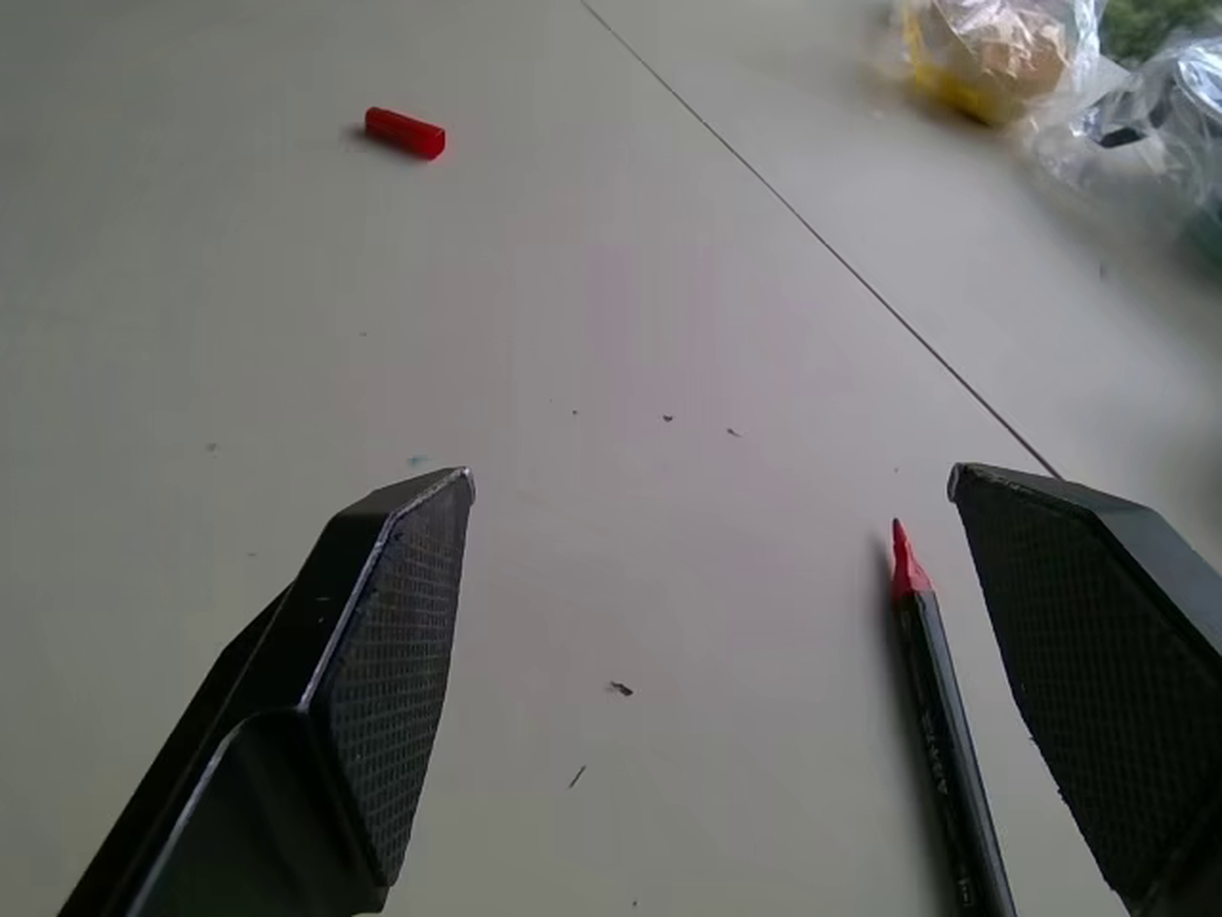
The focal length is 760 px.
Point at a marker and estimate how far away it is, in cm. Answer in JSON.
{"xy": [978, 870], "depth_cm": 16.9}
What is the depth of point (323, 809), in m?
0.063
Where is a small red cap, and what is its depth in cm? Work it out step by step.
Pixel: (422, 138)
Edge pixels: (365, 120), (443, 146)
Apparent size = √((443 - 365)² + (146 - 120)²) = 82 px
Physical size ≈ 3.7 cm
Depth = focal length · physical size / apparent size = 760 · 3.7 / 82 = 34.3 cm
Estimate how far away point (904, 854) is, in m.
0.172
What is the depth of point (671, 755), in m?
0.179
